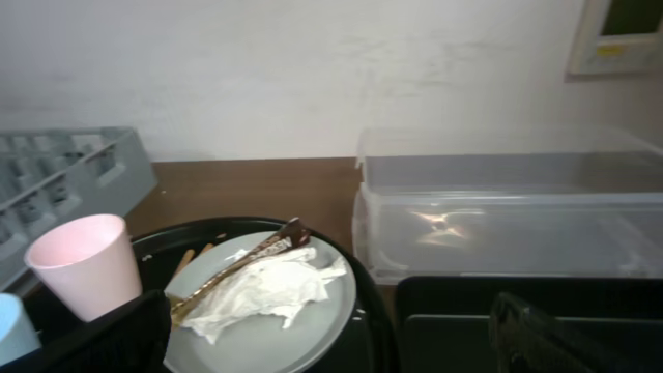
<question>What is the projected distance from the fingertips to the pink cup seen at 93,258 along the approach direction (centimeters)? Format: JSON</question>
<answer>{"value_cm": 15.8}</answer>
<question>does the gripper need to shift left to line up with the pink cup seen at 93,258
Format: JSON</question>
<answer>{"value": true}</answer>
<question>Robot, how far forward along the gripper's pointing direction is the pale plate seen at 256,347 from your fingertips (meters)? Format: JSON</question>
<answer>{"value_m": 0.133}</answer>
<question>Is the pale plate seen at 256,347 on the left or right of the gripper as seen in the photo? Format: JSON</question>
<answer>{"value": "left"}</answer>
